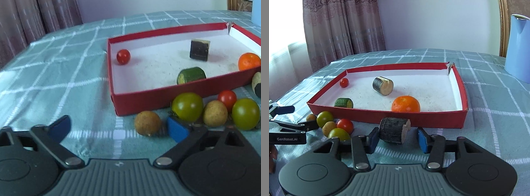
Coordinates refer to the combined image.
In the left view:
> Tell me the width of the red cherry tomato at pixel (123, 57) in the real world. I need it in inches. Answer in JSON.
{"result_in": 1.0}
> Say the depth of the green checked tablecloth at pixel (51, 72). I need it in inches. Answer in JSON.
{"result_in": 12.7}
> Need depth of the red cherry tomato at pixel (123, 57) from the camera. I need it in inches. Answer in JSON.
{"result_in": 11.0}
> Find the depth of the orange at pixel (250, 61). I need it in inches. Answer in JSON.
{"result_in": 6.9}
